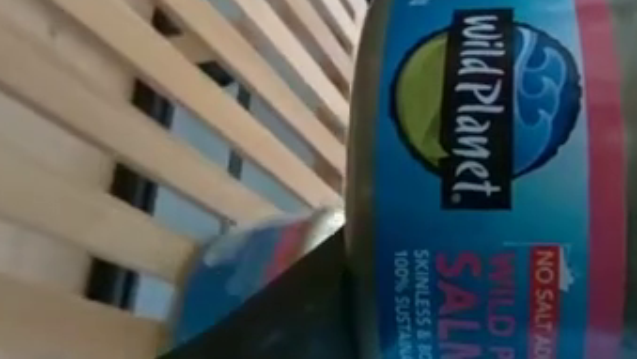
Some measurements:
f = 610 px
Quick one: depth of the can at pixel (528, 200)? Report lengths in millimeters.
approximately 74 mm
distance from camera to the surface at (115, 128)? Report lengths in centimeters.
approximately 18.4 cm
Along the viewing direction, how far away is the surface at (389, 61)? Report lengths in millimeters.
approximately 84 mm
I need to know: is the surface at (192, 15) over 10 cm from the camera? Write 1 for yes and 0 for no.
1
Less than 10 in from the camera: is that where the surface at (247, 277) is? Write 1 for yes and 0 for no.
1
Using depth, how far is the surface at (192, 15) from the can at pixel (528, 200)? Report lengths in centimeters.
approximately 17.0 cm
